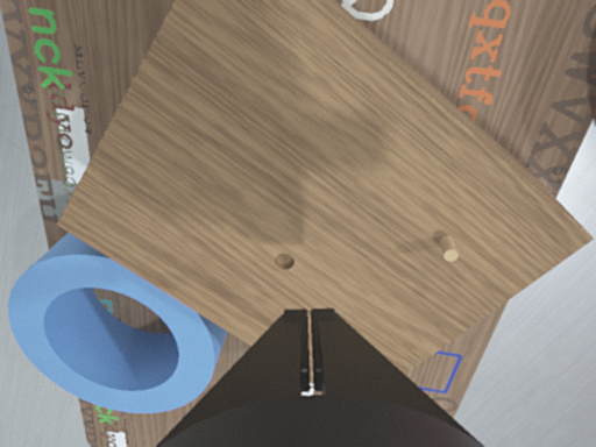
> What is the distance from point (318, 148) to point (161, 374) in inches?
7
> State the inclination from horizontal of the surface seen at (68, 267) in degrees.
0
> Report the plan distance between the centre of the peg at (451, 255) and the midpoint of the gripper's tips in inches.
2
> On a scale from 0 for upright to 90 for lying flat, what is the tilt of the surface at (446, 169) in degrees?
90
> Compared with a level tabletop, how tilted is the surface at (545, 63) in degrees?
0
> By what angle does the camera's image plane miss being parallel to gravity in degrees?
60
